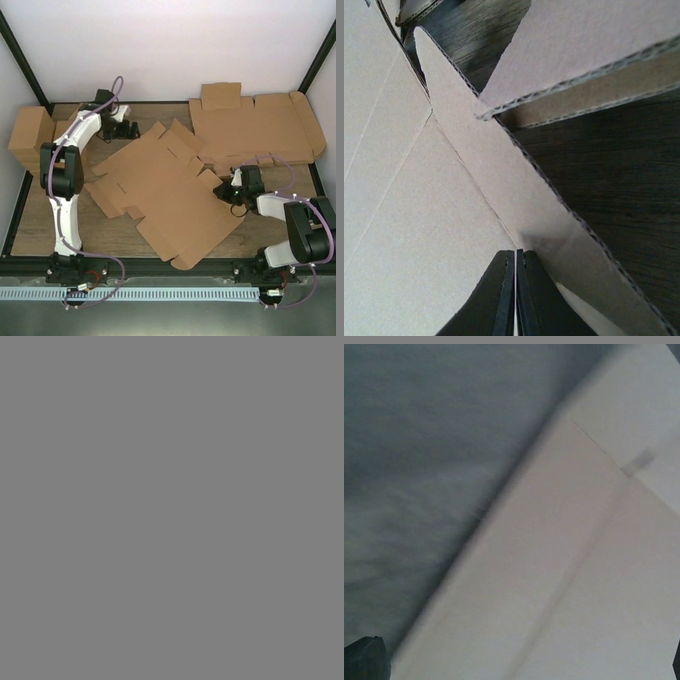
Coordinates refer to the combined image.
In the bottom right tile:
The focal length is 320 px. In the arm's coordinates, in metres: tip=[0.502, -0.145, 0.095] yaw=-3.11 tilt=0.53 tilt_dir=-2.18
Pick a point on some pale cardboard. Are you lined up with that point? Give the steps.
Pale cardboard: at (607, 601)
Where the gripper would land: (482, 601)
Gap right in the image ~ 0.081 m
Gap up in the image ~ -0.008 m
Image right, in the arm's axes = (cos(yaw), sin(yaw)) = (cos(-3.11), sin(-3.11)) = (-1.000, -0.032)
Image up, in the arm's axes = (-sin(yaw), cos(yaw)) = (0.032, -1.000)
Move = gap right * image right + gap up * image up = 0.081 * (-1.000, -0.032) + (-0.008) * (0.032, -1.000) = (-0.081, 0.005) m
New position = tip + move = (0.502, -0.145) + (-0.081, 0.005) = (0.421, -0.140) m
Distance to move = sqrt((-0.081)**2 + 0.005**2) = 0.081 m
Lined up (within 0.02 m)? 0.081 >= 0.02, so no
